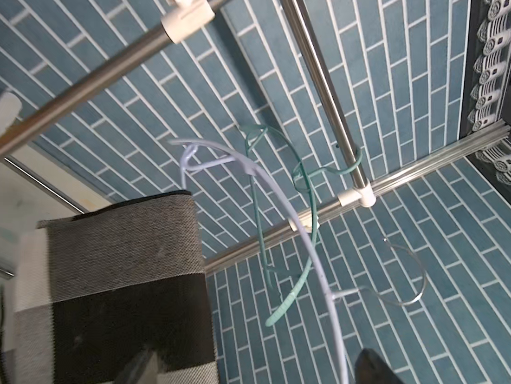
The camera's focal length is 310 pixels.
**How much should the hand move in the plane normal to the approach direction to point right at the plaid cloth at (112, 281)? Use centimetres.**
14.0 to the left, then 13.4 down

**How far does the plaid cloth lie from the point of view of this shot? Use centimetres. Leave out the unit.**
30.6

